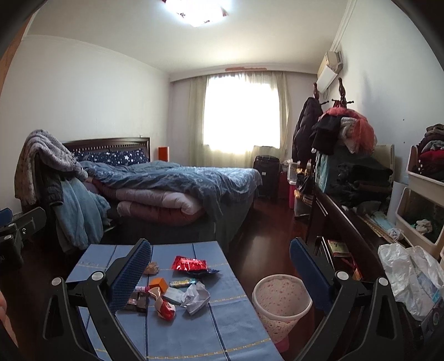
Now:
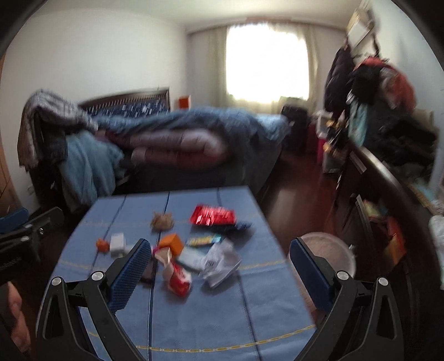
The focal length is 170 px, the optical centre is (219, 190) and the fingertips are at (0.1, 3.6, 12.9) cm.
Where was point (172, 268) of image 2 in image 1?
[161, 300]
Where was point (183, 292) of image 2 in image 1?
[169, 317]
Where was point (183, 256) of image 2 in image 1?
[168, 294]
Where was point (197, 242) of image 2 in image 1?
[178, 283]
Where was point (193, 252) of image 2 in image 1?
[175, 291]
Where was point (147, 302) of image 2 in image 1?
[142, 325]
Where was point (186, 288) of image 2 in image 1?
[171, 314]
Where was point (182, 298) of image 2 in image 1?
[169, 322]
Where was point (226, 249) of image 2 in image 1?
[199, 288]
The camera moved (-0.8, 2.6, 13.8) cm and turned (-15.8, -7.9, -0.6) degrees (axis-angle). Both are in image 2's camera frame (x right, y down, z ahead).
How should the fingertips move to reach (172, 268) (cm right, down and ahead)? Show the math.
In image 1: (161, 300)
Lens distortion: too large to triangulate
Estimated depth ≈ 25.1 cm
Right of the camera ≈ -7.7 cm
Down from the camera ≈ 12.7 cm
Offset = (right, down, depth) - fingertips = (-7.7, 12.7, 25.1) - (0.1, 3.6, 12.9) = (-7.8, 9.1, 12.2) cm
Is that point where the fingertips would close? no
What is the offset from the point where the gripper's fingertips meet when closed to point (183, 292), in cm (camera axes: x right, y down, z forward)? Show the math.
In image 1: (169, 317)
Lens distortion: too large to triangulate
Estimated depth ≈ 25.3 cm
Right of the camera ≈ -6.3 cm
Down from the camera ≈ 17.6 cm
Offset = (right, down, depth) - fingertips = (-6.3, 17.6, 25.3) - (0.1, 3.6, 12.9) = (-6.4, 14.0, 12.4) cm
Is that point where the fingertips would close? no
